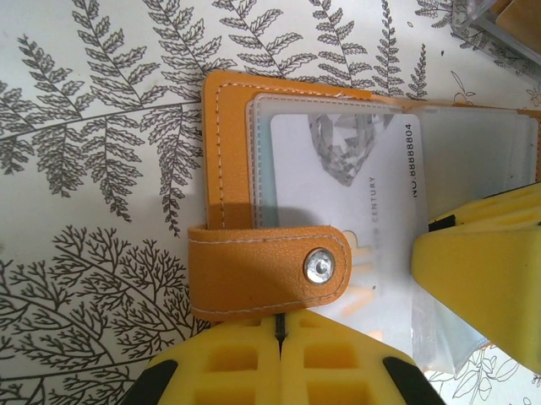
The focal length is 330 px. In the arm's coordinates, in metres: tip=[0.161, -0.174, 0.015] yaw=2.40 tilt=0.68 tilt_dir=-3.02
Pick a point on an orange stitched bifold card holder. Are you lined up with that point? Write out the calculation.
Orange stitched bifold card holder: pixel (247, 274)
Where the gripper would land if it went straight down: (268, 316)
Offset right in the image ≈ -0.014 m
Offset up in the image ≈ 0.017 m
Image right, in the arm's axes = (cos(yaw), sin(yaw)) = (cos(2.40), sin(2.40)) = (-0.737, 0.675)
Image up, in the arm's axes = (-sin(yaw), cos(yaw)) = (-0.675, -0.737)
Move = offset right × image right + offset up × image up = -0.014 × (-0.737, 0.675) + 0.017 × (-0.675, -0.737) = (-0.001, -0.022) m
Goal = tip + move = (0.161, -0.174) + (-0.001, -0.022) = (0.160, -0.196) m
Distance to move = √((-0.001)² + (-0.022)²) = 0.022 m
Lined up (within 0.02 m)? 0.022 ≥ 0.02, so no
